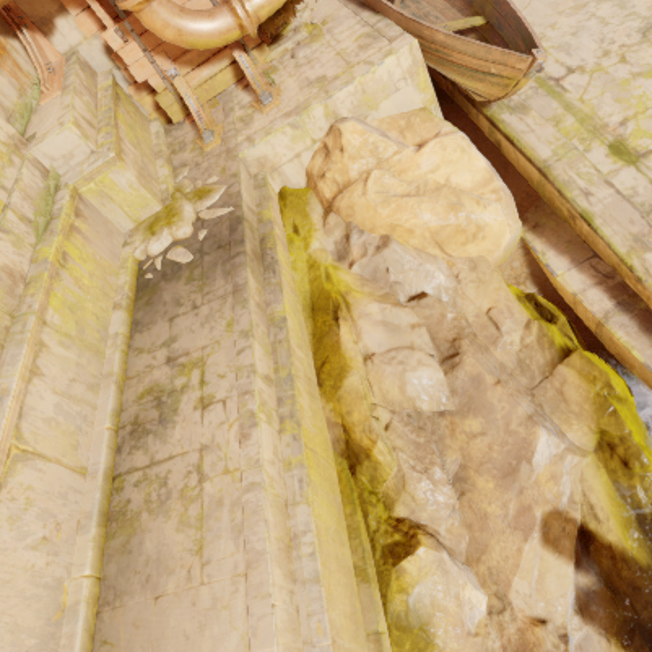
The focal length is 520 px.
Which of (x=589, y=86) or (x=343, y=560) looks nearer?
(x=343, y=560)

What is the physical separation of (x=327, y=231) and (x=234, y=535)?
170 inches

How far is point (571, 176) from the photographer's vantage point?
6532mm

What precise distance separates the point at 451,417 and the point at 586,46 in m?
5.53

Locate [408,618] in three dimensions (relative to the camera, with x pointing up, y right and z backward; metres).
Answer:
(-2.58, 0.71, -5.03)

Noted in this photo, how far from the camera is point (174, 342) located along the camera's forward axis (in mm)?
5560

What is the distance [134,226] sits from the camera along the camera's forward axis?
6.81 meters

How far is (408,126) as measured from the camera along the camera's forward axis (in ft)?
23.7

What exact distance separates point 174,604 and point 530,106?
7102 mm

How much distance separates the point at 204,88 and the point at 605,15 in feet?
19.7

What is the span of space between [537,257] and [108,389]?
5.54 metres

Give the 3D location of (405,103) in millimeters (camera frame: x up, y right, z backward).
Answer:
(3214, 1119, -7253)

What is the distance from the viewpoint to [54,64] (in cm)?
724

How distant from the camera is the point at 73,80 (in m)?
6.53

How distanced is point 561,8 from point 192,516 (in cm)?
842

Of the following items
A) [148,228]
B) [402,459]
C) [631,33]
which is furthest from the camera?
[631,33]

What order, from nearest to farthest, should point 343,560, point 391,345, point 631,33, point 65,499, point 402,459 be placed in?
point 65,499 < point 343,560 < point 402,459 < point 391,345 < point 631,33

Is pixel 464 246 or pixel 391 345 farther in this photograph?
pixel 464 246

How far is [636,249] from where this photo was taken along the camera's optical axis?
19.7 ft

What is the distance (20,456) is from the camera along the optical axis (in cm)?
423

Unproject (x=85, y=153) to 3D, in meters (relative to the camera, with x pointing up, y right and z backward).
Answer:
(2.15, -2.98, -6.02)

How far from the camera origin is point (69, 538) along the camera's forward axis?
444 centimetres

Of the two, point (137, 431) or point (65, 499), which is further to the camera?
point (137, 431)
